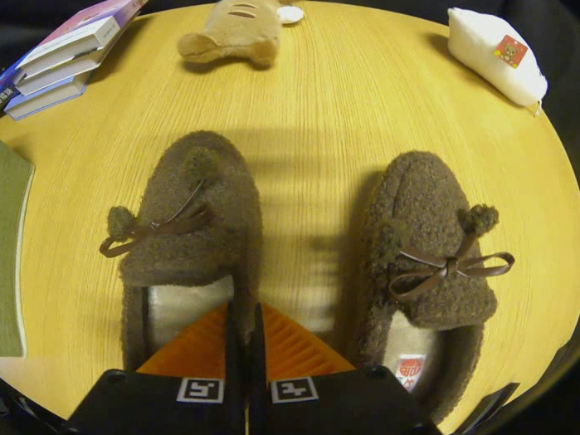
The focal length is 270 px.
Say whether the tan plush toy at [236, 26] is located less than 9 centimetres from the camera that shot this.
Nope.

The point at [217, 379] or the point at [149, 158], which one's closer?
point at [217, 379]

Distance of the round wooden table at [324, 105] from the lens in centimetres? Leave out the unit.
25.1

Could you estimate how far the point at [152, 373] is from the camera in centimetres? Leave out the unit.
7.6

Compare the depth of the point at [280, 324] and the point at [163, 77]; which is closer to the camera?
point at [280, 324]

